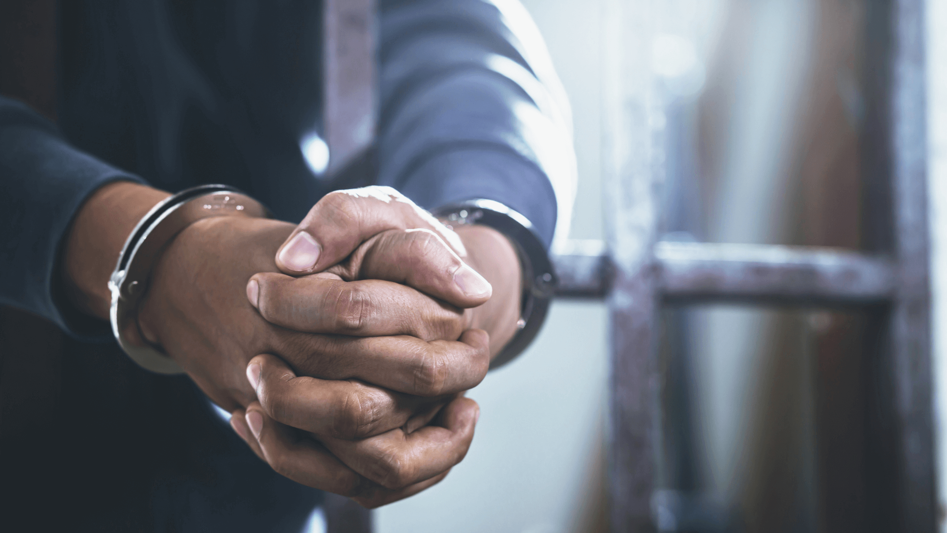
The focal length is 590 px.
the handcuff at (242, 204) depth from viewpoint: 25 centimeters
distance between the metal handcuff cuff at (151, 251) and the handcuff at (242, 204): 4 centimeters
